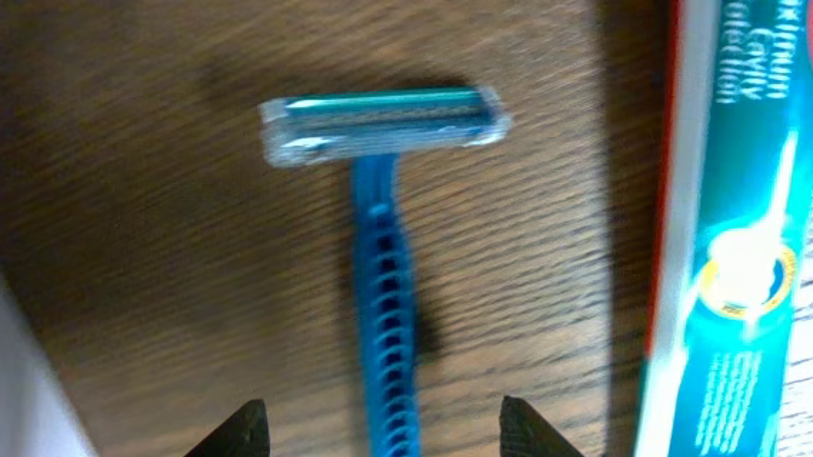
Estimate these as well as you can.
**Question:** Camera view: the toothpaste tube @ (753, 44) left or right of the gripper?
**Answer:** right

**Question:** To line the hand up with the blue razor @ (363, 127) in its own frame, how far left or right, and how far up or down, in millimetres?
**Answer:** left by 2 mm and up by 57 mm

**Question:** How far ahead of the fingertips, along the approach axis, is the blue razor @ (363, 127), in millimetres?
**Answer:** approx. 17 mm

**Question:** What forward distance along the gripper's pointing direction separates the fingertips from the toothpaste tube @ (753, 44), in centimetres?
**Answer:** approx. 1 cm

